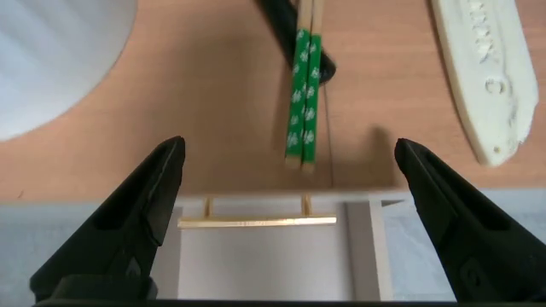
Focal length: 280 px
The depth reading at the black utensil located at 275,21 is 16.7 cm.
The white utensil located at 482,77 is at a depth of 15.2 cm.
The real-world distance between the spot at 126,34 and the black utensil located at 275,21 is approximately 9.3 cm.
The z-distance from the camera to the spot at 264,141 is 15.2 cm.
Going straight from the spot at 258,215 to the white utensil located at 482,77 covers 20.0 cm.
